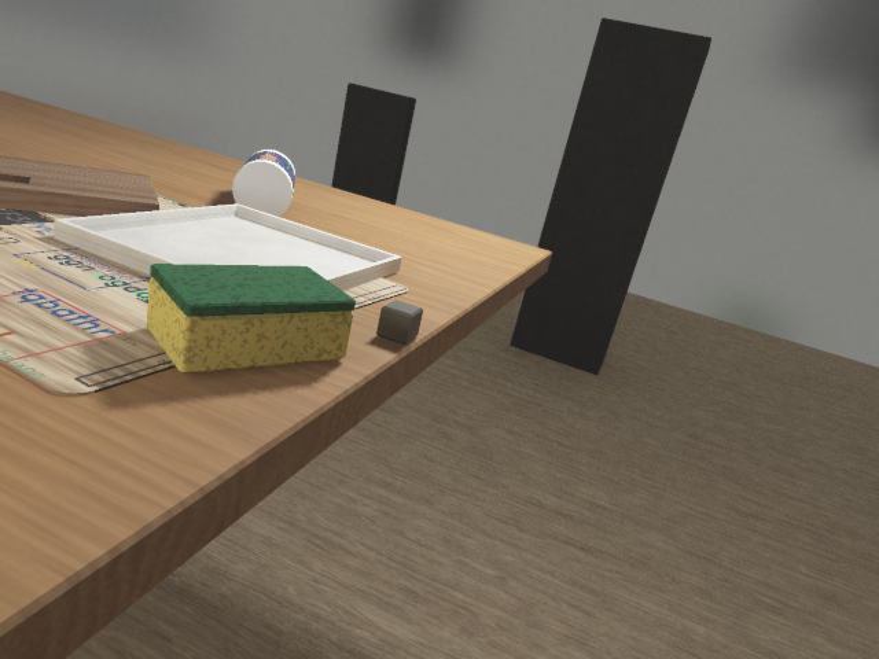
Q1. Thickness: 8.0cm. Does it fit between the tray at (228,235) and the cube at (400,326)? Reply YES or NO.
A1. NO

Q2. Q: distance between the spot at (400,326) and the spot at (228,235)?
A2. 21.0cm

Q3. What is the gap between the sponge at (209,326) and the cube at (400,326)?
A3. 3.9cm

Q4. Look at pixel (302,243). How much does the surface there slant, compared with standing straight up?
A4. 87°

